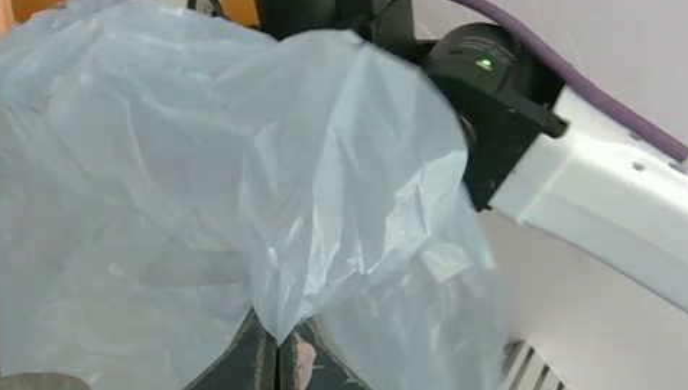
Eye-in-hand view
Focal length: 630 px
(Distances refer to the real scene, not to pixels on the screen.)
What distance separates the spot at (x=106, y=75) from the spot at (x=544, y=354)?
75.9 centimetres.
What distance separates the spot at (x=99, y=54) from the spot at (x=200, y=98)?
2.9 centimetres.
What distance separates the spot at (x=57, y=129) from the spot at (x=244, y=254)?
6.1 centimetres.
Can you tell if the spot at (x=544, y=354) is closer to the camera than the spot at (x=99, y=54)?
No.
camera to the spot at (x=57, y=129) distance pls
15.3 centimetres.
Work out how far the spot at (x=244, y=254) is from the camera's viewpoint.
13.6 centimetres.
